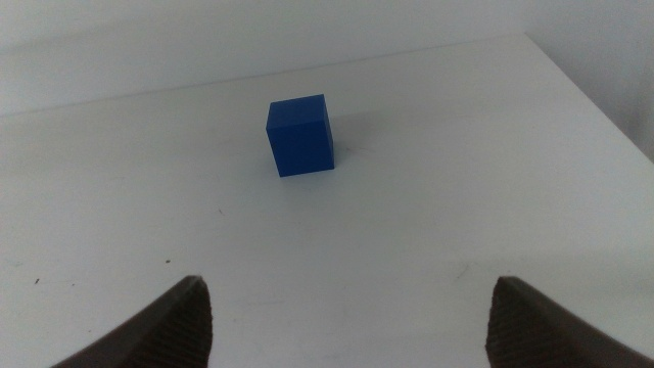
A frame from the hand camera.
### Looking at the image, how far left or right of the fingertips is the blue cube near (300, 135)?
The lateral shift required before the jaws line up with the blue cube near (300, 135) is 31 millimeters left.

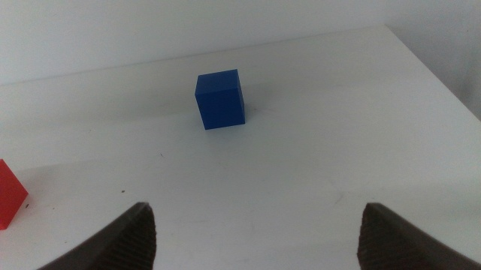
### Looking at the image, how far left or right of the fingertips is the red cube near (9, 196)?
The lateral shift required before the jaws line up with the red cube near (9, 196) is 245 millimeters left.

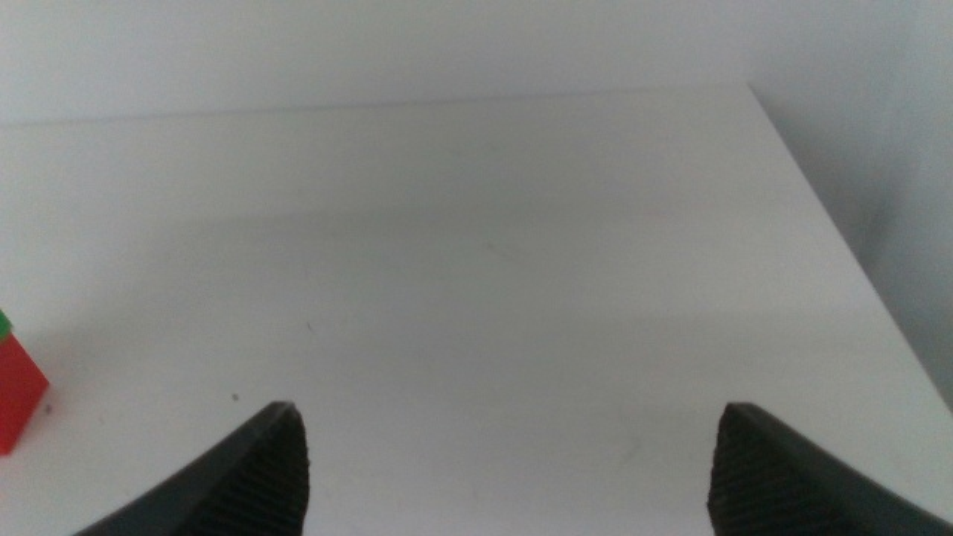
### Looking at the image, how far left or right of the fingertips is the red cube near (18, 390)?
The lateral shift required before the jaws line up with the red cube near (18, 390) is 255 millimeters left.

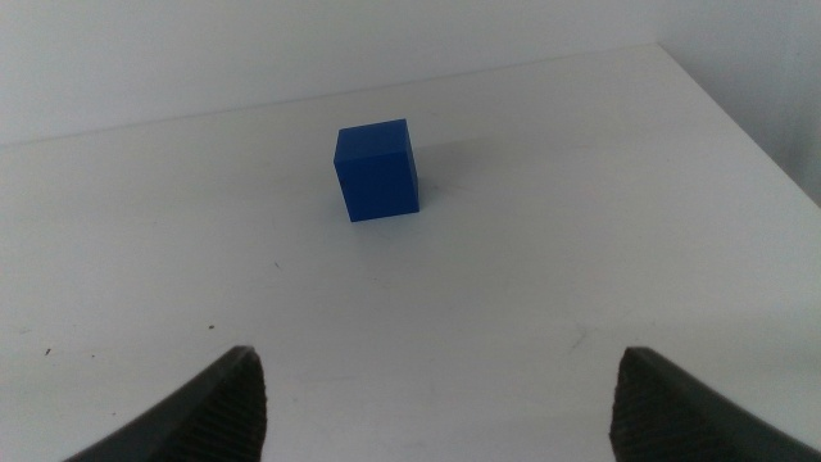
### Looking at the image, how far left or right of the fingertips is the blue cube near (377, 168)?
The lateral shift required before the jaws line up with the blue cube near (377, 168) is 31 millimeters left.

